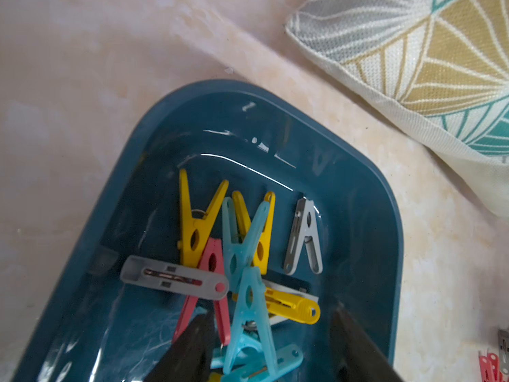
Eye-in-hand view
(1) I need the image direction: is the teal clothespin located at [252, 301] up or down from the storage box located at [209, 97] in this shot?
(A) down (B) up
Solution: A
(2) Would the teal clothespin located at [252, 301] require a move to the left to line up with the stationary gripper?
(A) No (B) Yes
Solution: A
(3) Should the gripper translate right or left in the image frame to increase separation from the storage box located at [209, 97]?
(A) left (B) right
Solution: B
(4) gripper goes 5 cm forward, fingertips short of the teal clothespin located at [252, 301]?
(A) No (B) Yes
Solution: A
